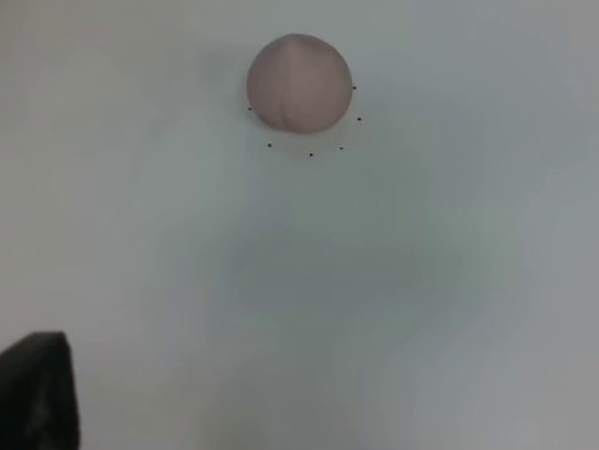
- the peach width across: 6.8 centimetres.
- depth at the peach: 46.8 centimetres.
